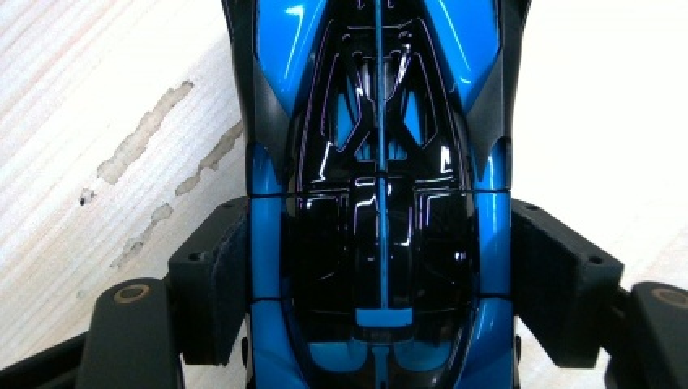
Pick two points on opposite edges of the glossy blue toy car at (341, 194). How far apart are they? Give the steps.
Real span ≈ 5.3 cm
Opposite edges: (249, 194), (508, 194)
Apparent span = 508 - 249 = 259 px
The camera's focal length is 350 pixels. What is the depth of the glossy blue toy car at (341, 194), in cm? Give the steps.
Distance = focal length * real span / apparent span = 350 * 5.3 / 259 = 7.2 cm
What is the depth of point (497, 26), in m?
0.068
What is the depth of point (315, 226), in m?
0.071
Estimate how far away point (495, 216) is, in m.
0.071
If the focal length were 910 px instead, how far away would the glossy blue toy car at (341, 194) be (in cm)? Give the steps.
Distance = focal length * real span / apparent span = 910 * 5.3 / 259 = 18.6 cm
